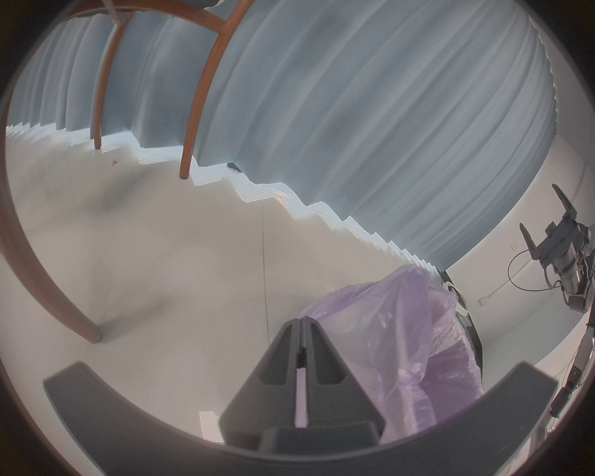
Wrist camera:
point <308, 257> camera depth: 48cm
point <223, 263> distance from viewpoint: 32cm
distance from point <275, 168> to point <323, 130>: 21cm
nearer item, point <275, 168> vs point <429, 211>: point <275, 168>
point <323, 130> depth value: 48cm
